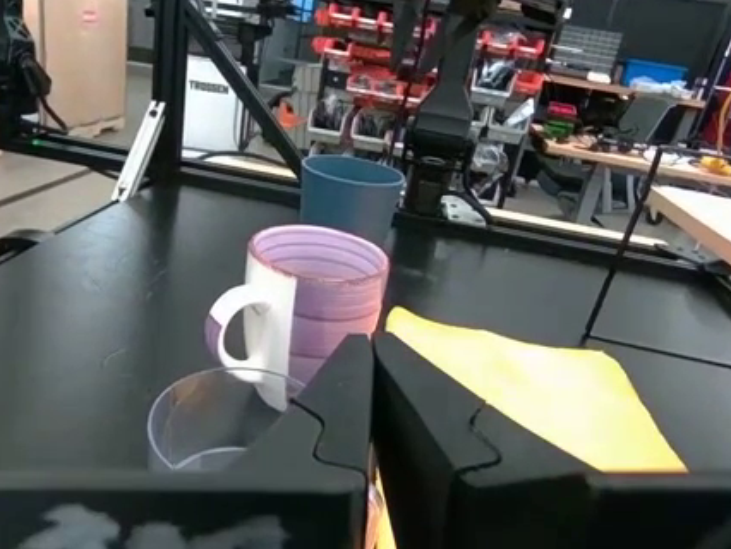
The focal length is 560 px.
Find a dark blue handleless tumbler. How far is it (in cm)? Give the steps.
Location: (350, 186)
Edge pixels: (302, 181), (393, 209)
Size in the image = √((393 - 302)² + (209 - 181)²) = 95 px
Real size ≈ 7.7 cm
Distance from the camera = focal length · real size / size in the image = 560 · 7.7 / 95 = 45.4 cm
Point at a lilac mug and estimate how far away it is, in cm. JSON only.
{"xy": [308, 297], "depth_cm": 30.5}
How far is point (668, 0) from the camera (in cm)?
379.2
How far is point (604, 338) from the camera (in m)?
0.513
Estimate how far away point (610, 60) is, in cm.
371.0
